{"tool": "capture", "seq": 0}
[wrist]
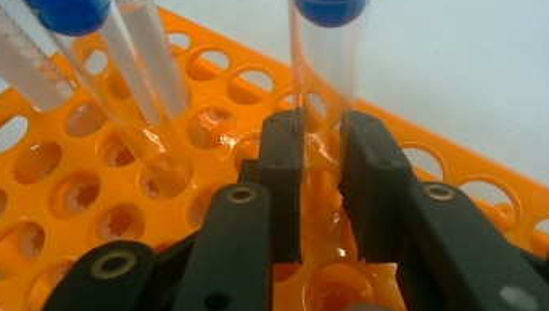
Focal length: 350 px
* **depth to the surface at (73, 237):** 11.1 cm
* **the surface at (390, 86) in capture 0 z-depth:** 18.4 cm
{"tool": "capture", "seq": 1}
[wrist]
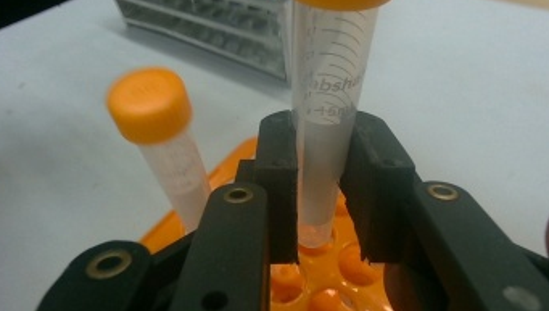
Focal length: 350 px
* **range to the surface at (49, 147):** 28.5 cm
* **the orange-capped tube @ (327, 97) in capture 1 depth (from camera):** 6.5 cm
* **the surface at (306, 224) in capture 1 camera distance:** 10.2 cm
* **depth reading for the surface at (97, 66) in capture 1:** 35.8 cm
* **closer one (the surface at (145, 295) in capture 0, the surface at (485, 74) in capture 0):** the surface at (145, 295) in capture 0
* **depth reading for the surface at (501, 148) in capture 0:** 15.7 cm
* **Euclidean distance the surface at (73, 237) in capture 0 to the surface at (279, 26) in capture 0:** 16.5 cm
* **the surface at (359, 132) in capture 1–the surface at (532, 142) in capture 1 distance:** 21.0 cm
